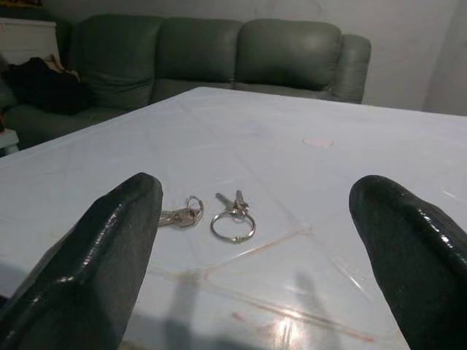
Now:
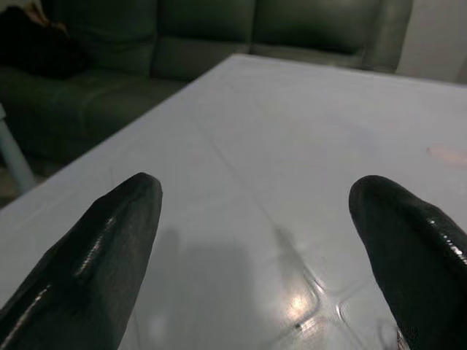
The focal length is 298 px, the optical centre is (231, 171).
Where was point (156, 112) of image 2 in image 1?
[114, 118]
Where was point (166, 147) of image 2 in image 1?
[110, 134]
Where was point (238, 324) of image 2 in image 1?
hidden
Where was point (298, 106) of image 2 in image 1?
[226, 116]
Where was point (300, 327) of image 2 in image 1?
hidden
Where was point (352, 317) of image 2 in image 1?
[176, 199]
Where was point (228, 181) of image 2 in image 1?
[142, 150]
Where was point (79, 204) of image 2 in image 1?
[39, 155]
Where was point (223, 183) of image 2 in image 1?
[138, 150]
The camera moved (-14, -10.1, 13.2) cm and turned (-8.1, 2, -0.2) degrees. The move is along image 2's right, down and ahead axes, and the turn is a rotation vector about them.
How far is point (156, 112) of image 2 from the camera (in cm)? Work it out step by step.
In image 1: (114, 118)
Lens distortion: small
Without the rotation = (114, 118) rotated by (8.1, -2, 0.2) degrees = (98, 71)
Disparity in x = 98 − 156 = -58 px
Pixels from centre = 98 − 231 = -133 px
Depth = (focal length × move right − pixels from centre × move ahead) ÷ disparity = (298 × (-14) − (-133) × 13.2) ÷ (-58) = (-4172 − (-1755.6)) ÷ (-58) = -2416.4 ÷ (-58) = 41.7 cm
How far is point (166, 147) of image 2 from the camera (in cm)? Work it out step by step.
In image 1: (110, 134)
Lens distortion: small
Without the rotation = (110, 134) rotated by (8.1, -2, 0.2) degrees = (94, 89)
Disparity in x = 94 − 166 = -72 px
Pixels from centre = 94 − 231 = -137 px
Depth = (focal length × move right − pixels from centre × move ahead) ÷ disparity = (298 × (-14) − (-137) × 13.2) ÷ (-72) = (-4172 − (-1808.4)) ÷ (-72) = -2363.6 ÷ (-72) = 32.8 cm
